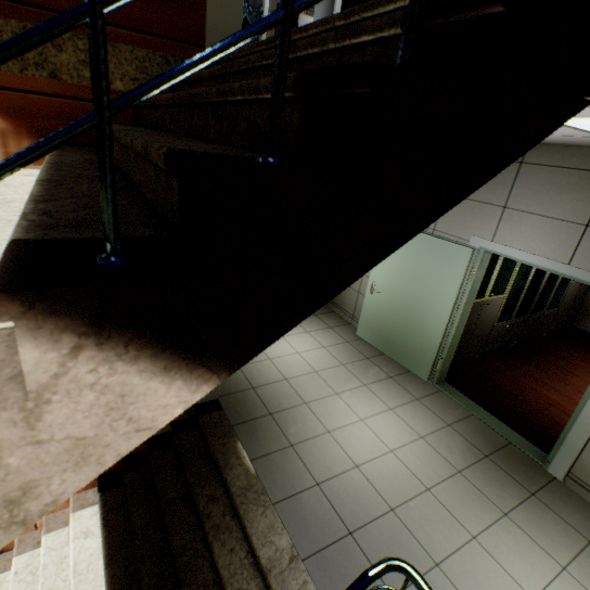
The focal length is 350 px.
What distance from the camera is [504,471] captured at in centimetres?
393

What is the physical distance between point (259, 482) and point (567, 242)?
12.7ft

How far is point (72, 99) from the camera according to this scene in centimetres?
240

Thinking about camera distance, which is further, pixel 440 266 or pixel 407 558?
pixel 440 266

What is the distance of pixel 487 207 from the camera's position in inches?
168

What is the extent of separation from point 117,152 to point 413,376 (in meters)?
4.93

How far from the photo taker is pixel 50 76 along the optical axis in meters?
2.27

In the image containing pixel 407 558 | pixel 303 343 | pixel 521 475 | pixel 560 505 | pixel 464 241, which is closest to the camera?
pixel 407 558

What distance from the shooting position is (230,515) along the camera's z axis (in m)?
3.19

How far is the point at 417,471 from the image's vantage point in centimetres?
375

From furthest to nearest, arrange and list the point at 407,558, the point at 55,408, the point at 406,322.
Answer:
1. the point at 406,322
2. the point at 407,558
3. the point at 55,408

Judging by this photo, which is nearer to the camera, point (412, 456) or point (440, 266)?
point (412, 456)

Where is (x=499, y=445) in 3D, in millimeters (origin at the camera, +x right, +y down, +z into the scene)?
(2419, 1784, 4274)

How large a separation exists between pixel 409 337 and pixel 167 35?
4.64m

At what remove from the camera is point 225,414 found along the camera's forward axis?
13.3 feet

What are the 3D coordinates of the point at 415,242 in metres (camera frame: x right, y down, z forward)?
(1.70, -0.74, 4.97)

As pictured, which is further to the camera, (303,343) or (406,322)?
(303,343)

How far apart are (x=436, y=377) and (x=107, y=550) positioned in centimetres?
442

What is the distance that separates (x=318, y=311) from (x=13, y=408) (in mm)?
6423

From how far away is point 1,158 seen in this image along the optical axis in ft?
7.65

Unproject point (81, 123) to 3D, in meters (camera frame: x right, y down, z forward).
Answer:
(-0.30, -0.24, 0.46)

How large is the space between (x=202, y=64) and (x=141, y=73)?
2610mm

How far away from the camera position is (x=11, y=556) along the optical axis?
363 centimetres
